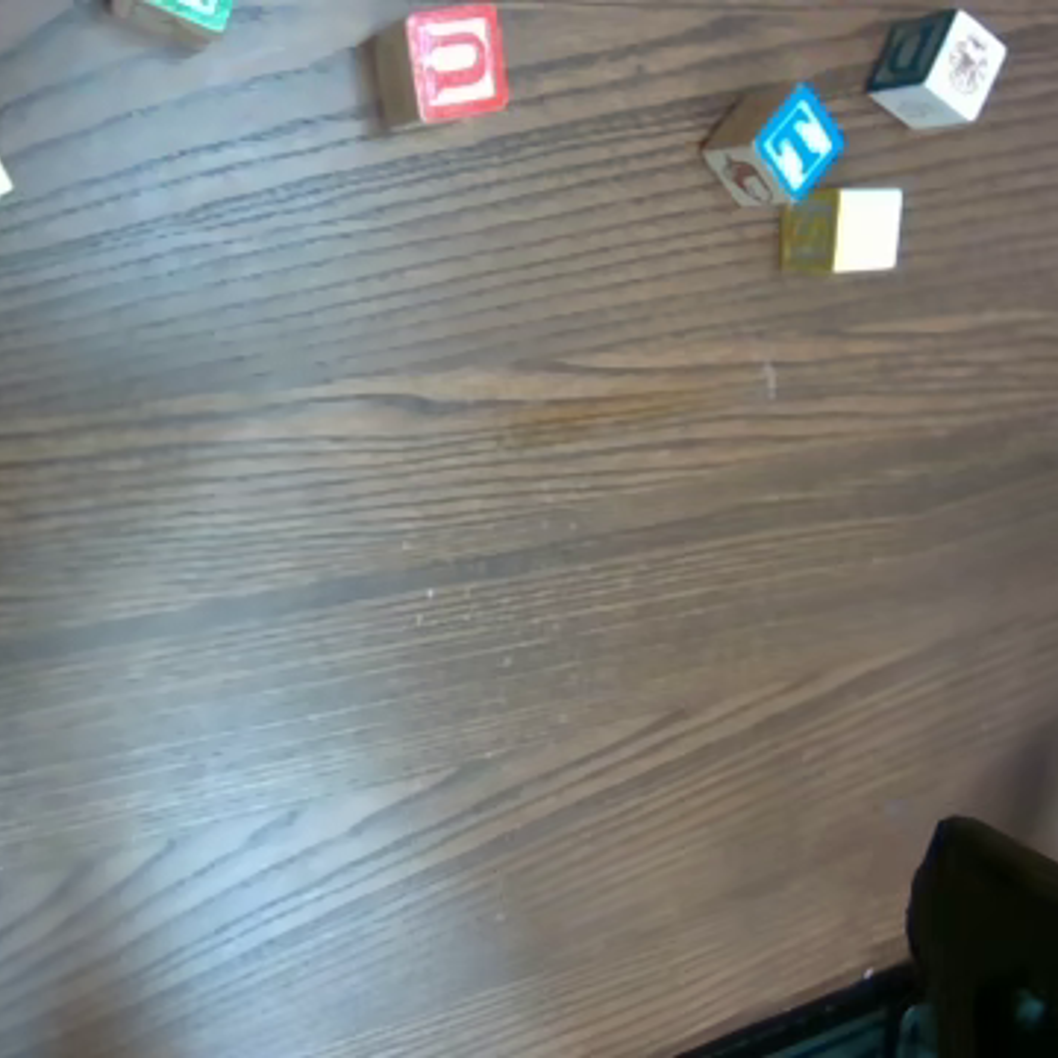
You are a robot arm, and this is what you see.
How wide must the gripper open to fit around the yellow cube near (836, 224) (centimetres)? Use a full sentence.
The true width of the yellow cube near (836, 224) is 3.0cm.
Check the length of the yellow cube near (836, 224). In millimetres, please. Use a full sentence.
At full length, the yellow cube near (836, 224) measures close to 42mm.
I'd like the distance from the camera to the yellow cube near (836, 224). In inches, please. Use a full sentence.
The distance between the lens and the yellow cube near (836, 224) is 14.0in.
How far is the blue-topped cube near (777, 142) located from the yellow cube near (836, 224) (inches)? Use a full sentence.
The straight-line distance between the blue-topped cube near (777, 142) and the yellow cube near (836, 224) is 1.6in.
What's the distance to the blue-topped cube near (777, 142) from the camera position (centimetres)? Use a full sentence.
The distance between the lens and the blue-topped cube near (777, 142) is 33.7cm.
